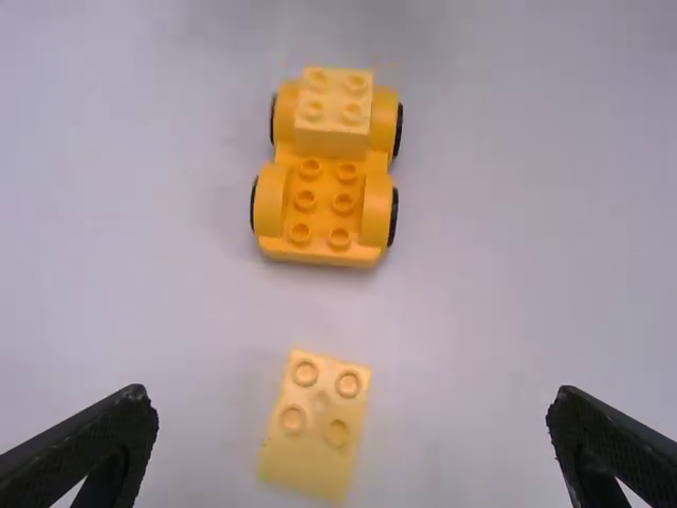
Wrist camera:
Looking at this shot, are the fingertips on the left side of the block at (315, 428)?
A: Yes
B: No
B

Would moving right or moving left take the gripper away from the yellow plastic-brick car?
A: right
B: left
A

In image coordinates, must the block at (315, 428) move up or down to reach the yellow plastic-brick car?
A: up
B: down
A

